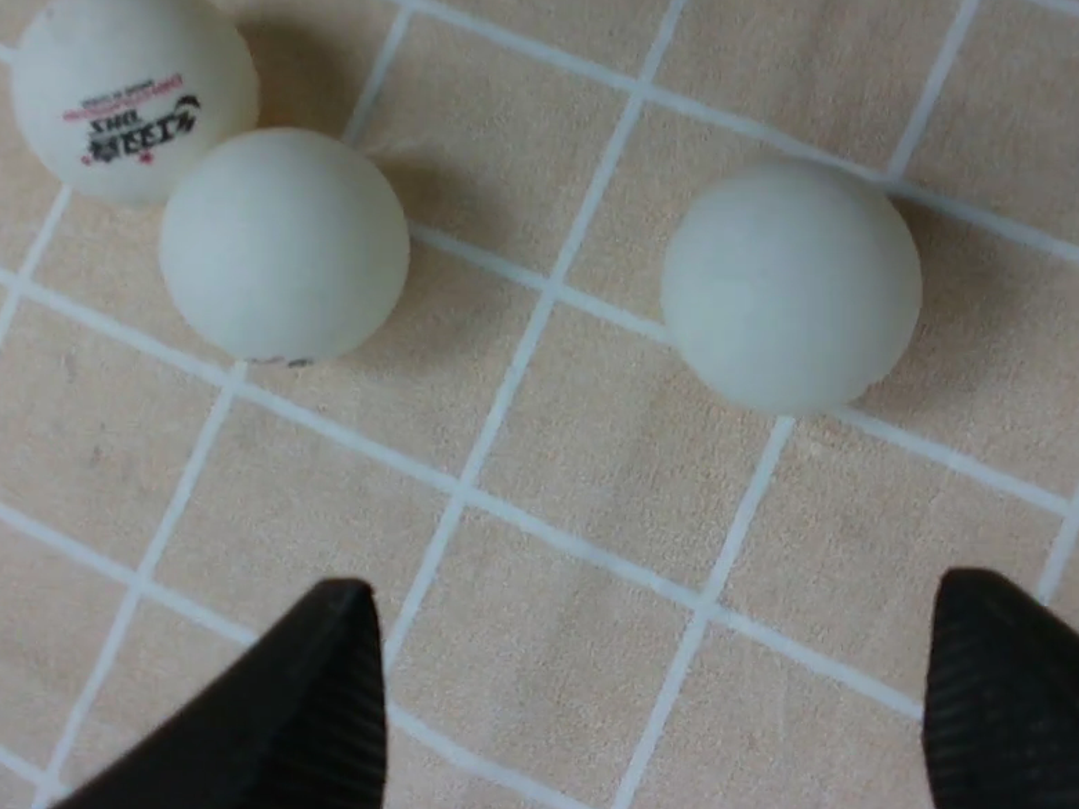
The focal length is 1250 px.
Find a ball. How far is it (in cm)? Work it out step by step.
Location: (134, 86)
Edges: (39, 156), (219, 9)
Apparent size = √((219 − 39)² + (156 − 9)²) = 232 px
Actual size ≈ 3.8 cm
Distance from the camera = focal length × actual size / apparent size = 1250 × 3.8 / 232 = 20.5 cm
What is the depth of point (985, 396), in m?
0.21
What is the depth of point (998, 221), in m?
0.21
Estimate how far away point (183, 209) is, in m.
0.20
